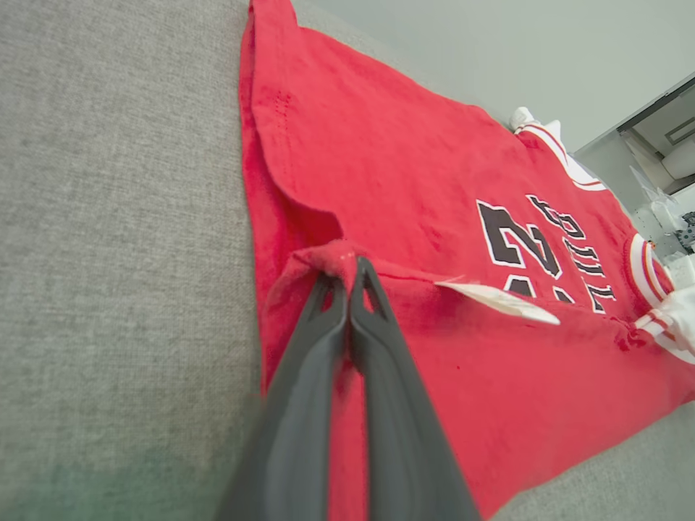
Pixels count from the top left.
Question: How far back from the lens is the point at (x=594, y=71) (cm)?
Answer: 77.6 centimetres

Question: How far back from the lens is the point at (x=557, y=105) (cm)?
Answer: 85.1 centimetres

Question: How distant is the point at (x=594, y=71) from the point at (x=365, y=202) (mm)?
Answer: 908 millimetres

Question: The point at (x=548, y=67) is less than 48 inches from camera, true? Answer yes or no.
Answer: yes

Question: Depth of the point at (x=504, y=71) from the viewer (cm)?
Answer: 72.5 centimetres

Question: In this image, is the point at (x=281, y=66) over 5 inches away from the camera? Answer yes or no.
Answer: yes

